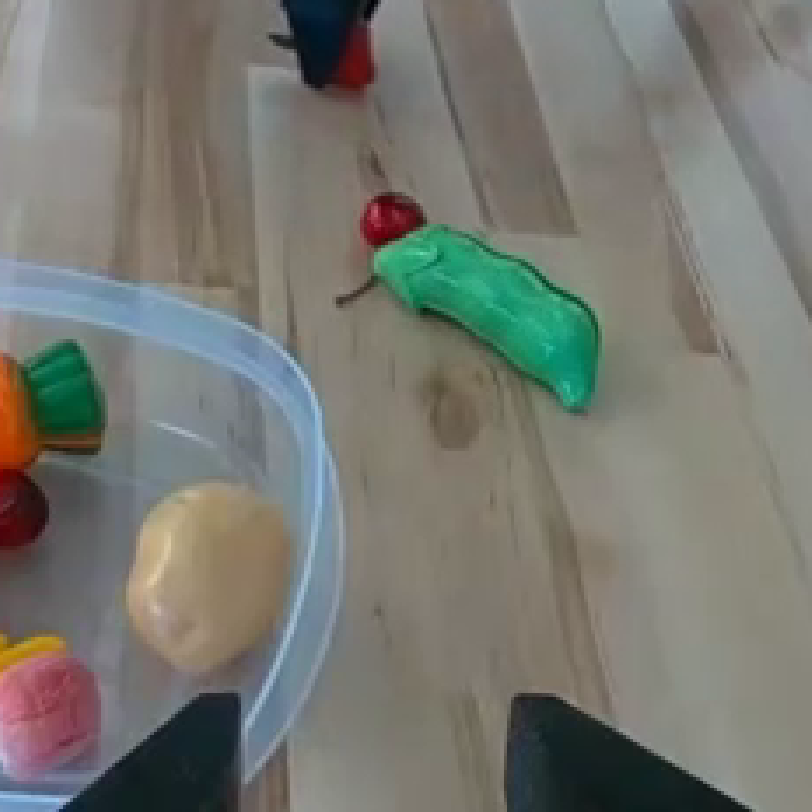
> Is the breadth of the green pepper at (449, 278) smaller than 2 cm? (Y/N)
N
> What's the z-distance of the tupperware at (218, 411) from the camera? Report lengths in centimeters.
38 cm
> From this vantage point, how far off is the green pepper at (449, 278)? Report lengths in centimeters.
41 cm
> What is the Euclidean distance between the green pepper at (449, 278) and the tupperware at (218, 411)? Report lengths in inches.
4 in
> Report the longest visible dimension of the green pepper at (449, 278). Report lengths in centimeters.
9 cm
